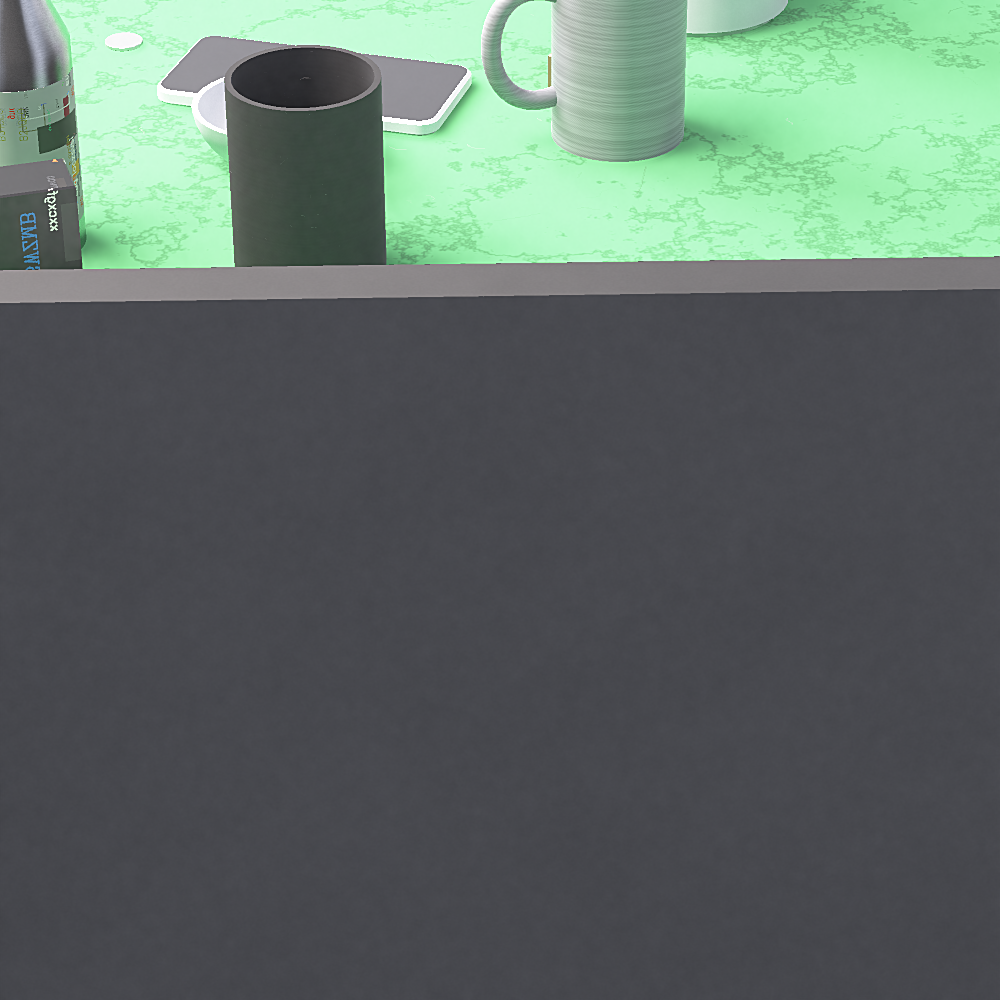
- the mug near column 306, row 158 camera distance: 1.46 meters.
- dist the mug near column 306, row 158 to the point at column 451, row 61: 0.28 meters.
- dist the coin near column 123, row 41 to the point at column 634, row 234: 0.34 meters.
- nearer item, the coin near column 123, row 41 vs the point at column 41, row 5: The point at column 41, row 5.
- depth margin the point at column 76, row 24 over the point at column 881, row 778: 0.73 meters.
- camera-to-point at column 634, row 234 distance: 1.56 meters.
- camera depth of the point at column 681, row 132: 1.64 meters.
